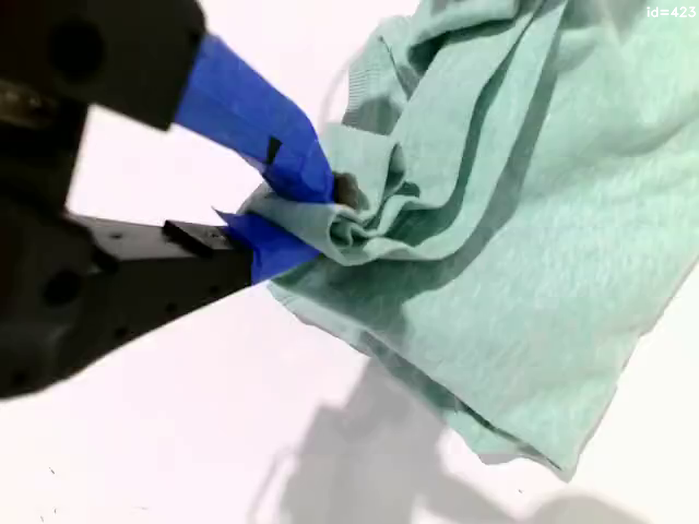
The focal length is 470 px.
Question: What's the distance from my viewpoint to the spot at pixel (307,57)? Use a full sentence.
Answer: Seen from the camera, the spot at pixel (307,57) lies at a depth of 8.8 inches.

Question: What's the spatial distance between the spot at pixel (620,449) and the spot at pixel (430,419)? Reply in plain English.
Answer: Straight-line distance, the spot at pixel (620,449) to the spot at pixel (430,419): 2.3 inches.

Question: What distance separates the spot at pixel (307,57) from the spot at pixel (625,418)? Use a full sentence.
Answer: A string stretched from the spot at pixel (307,57) to the spot at pixel (625,418) would measure 8.0 inches.

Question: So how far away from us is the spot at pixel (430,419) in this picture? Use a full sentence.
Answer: Along the camera's viewing axis, the spot at pixel (430,419) is 6.5 inches out.

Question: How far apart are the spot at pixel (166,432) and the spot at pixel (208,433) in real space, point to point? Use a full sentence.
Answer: As the crow flies, the spot at pixel (166,432) to the spot at pixel (208,433) is 1.3 inches.

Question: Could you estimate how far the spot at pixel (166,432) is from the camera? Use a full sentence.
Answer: The depth at the spot at pixel (166,432) is 9.6 inches.

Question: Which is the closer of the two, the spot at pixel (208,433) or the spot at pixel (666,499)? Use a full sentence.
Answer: Of the two, the spot at pixel (208,433) and the spot at pixel (666,499), the one nearest the camera is the spot at pixel (666,499).

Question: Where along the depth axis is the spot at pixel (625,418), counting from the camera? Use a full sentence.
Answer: From the viewpoint of this photo, the spot at pixel (625,418) is 5.2 inches away.

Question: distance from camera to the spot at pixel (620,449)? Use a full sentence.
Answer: The spot at pixel (620,449) appears at a camera distance of 5.2 inches.

